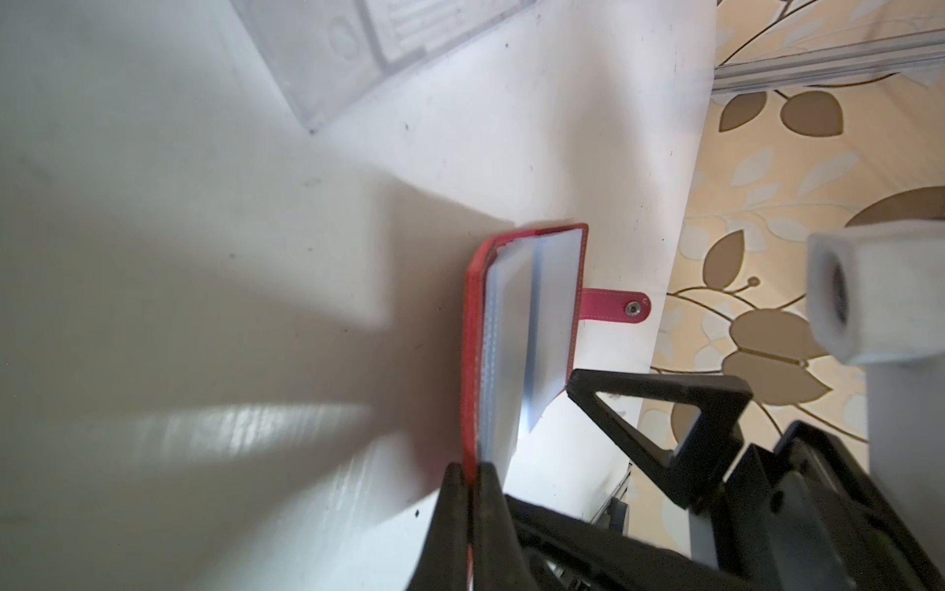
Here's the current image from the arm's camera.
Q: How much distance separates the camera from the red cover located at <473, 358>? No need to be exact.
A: The red cover located at <473, 358> sits about 0.10 m away.
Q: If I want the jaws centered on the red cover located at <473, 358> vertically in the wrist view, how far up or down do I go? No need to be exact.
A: Estimate: 0.03 m up.
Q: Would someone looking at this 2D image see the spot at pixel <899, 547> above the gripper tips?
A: No.
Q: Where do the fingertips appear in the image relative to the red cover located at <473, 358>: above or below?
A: In the image, the fingertips are below the red cover located at <473, 358>.
